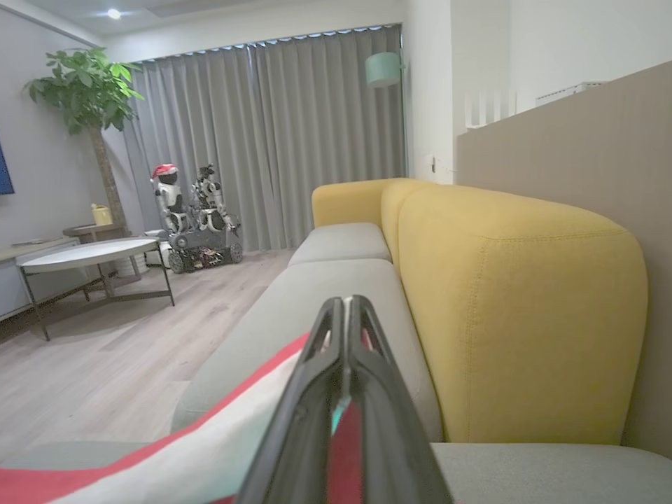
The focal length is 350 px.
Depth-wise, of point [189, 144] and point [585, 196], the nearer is point [585, 196].
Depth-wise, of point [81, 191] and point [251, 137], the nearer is point [81, 191].
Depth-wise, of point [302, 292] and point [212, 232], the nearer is point [302, 292].
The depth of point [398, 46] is 3.46 m.
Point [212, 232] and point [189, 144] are 1.04 m apart.
